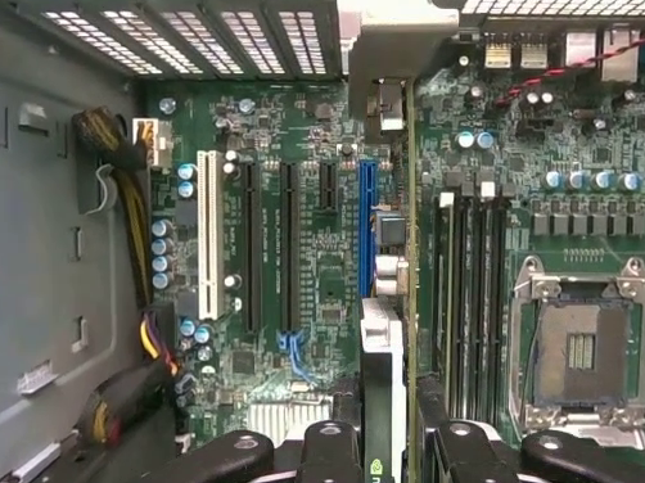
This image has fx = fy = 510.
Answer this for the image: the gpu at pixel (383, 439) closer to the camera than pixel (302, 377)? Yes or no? Yes.
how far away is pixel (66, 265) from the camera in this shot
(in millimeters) 211 mm.
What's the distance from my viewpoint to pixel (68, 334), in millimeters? 214 mm.
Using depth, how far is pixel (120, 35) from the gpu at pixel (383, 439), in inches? 6.8 in.
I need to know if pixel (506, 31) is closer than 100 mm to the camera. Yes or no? No.
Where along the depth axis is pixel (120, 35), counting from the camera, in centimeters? 19.6 cm.
